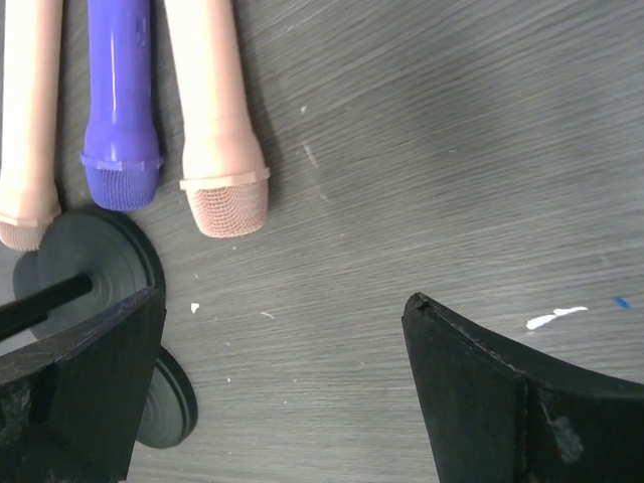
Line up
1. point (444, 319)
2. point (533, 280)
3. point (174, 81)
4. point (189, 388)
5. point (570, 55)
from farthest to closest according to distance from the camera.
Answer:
point (189, 388) → point (174, 81) → point (533, 280) → point (570, 55) → point (444, 319)

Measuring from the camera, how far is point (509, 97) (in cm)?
19.8

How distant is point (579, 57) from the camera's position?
18.4cm

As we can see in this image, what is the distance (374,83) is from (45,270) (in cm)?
29.5

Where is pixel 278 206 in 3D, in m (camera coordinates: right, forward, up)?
(-0.027, 0.264, 0.021)

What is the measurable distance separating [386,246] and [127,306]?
6.10 inches

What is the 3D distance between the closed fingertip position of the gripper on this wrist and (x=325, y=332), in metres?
0.137

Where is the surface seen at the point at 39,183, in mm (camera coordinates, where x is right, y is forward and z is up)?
(-214, 313, 44)

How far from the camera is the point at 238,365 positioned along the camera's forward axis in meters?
0.323

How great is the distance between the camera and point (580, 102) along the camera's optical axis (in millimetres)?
188

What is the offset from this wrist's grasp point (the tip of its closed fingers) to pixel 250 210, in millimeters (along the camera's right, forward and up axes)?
(-26, 87, 37)

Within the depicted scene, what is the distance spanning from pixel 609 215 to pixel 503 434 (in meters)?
0.154

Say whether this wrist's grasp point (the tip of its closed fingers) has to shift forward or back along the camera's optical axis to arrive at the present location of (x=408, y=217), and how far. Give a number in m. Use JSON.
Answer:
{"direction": "forward", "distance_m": 0.086}

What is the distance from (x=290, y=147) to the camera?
0.249 metres

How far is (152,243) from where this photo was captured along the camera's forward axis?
1.048 feet

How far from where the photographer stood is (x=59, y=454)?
79mm

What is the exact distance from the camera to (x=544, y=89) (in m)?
0.192

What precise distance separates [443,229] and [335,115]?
0.082m

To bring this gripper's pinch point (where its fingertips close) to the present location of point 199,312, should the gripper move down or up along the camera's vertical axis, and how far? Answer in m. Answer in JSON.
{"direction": "down", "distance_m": 0.034}

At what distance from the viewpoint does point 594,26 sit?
0.587 feet

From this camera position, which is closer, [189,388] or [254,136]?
[254,136]

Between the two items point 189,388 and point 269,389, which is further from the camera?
point 189,388

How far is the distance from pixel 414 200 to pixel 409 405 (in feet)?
0.423

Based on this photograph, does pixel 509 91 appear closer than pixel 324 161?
Yes

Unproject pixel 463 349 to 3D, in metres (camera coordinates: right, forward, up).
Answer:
(0.032, 0.100, -0.024)

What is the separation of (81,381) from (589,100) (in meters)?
0.208

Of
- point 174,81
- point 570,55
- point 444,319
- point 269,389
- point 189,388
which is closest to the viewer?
point 444,319
